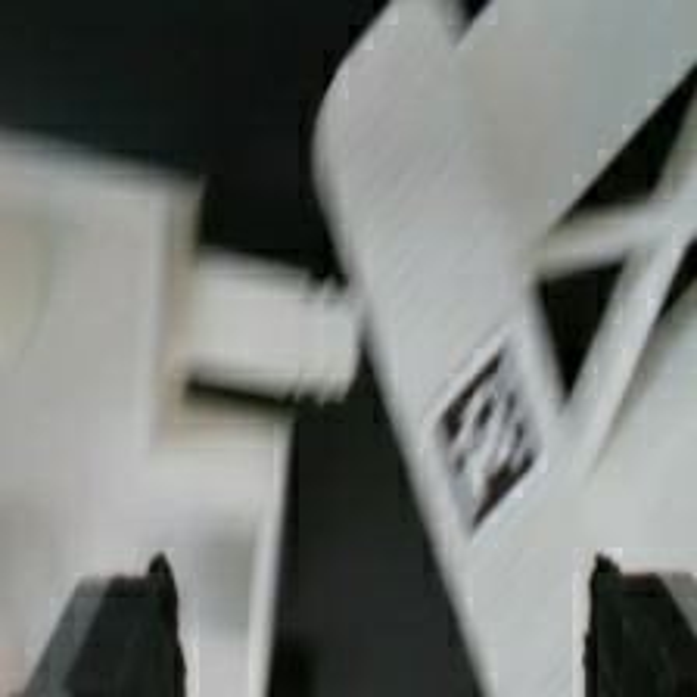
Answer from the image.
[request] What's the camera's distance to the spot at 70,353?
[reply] about 14.2cm
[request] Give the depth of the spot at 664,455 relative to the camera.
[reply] about 15.3cm
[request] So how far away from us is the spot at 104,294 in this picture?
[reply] about 14.1cm
